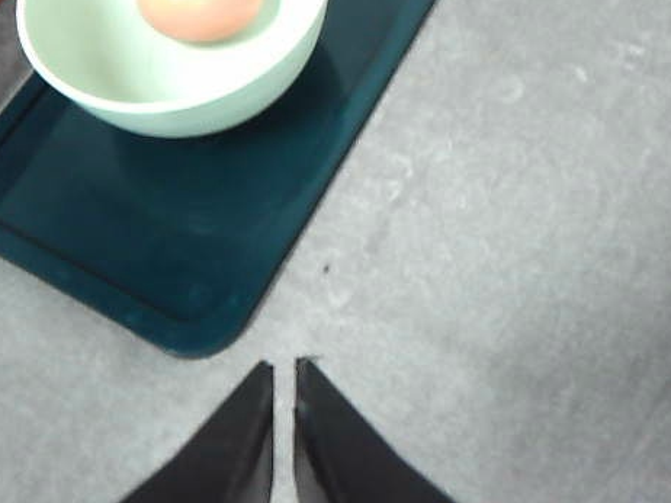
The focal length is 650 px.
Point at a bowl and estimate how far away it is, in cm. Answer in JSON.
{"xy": [148, 83], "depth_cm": 31.2}
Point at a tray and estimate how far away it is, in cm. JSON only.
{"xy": [169, 233], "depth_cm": 29.0}
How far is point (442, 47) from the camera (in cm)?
31.3
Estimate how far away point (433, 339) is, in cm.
25.9
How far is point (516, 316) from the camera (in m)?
0.26
